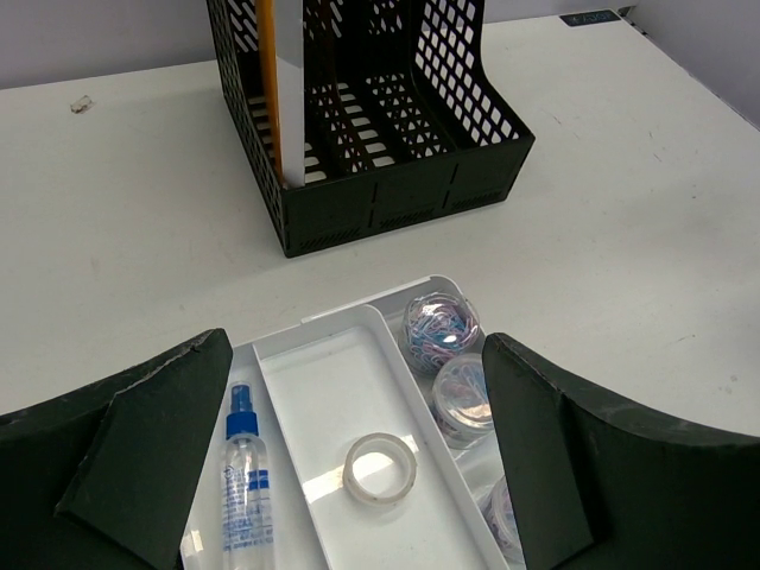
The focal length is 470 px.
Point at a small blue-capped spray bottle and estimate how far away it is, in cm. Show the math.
Pixel: (246, 507)
Edges: (222, 478), (267, 476)
Size in pixels = √((267 − 222)² + (478 − 476)²) = 45 px
True size ≈ 3.0 cm
Depth = focal length × true size ÷ size in pixels = 470 × 3.0 ÷ 45 = 31.3 cm
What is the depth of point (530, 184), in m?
0.535
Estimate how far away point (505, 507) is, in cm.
29.8
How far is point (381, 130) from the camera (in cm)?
55.3
